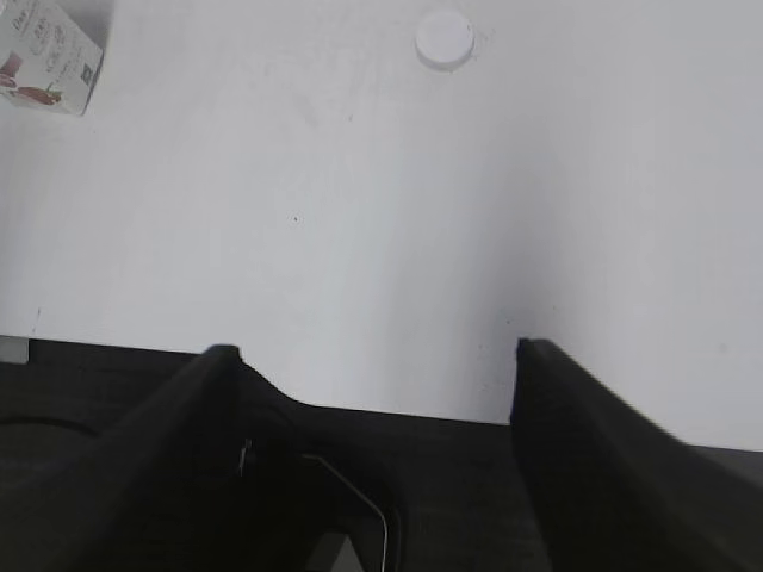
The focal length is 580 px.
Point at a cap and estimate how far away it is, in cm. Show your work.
Position in the image: (445, 39)
Edge pixels: (415, 40), (475, 40)
Span in pixels = 475 - 415 = 60 px
Actual span ≈ 4.0 cm
Depth = focal length * actual span / span in pixels = 580 * 4.0 / 60 = 38.7 cm
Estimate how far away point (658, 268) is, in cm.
36.4
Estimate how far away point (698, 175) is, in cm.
37.3
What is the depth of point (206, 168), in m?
0.399
